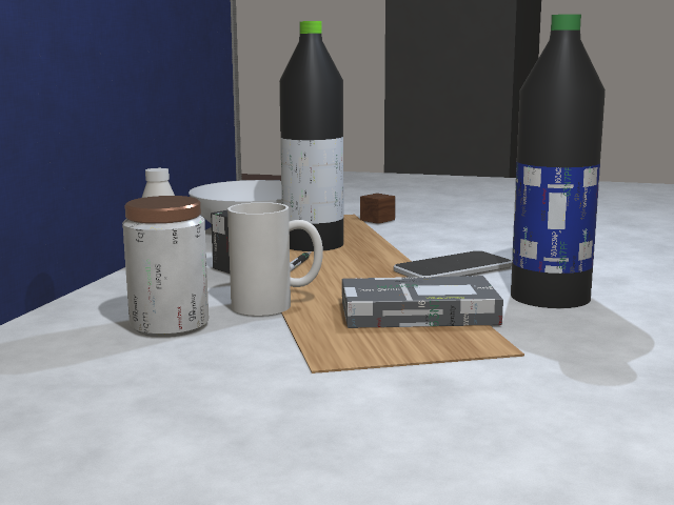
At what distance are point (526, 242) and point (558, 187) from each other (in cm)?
7.1

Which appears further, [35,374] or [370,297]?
[370,297]

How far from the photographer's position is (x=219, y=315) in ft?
3.059

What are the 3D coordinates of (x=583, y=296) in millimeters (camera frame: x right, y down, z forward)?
(271, 48, 959)

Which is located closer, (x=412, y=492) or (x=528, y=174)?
(x=412, y=492)

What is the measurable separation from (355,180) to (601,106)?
3.023 ft

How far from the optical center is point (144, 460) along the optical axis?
61.0 cm

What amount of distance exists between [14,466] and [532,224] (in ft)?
1.924

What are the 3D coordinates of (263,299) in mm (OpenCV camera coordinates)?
(-78, 50, 920)

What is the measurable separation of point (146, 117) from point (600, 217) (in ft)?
2.755

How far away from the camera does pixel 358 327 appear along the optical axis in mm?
883

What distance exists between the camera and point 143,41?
5.227 feet

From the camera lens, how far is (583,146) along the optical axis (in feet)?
2.993

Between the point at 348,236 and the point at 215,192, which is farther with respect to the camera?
the point at 215,192

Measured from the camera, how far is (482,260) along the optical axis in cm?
111.5

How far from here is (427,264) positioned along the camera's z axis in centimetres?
109.6

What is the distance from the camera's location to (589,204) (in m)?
0.933
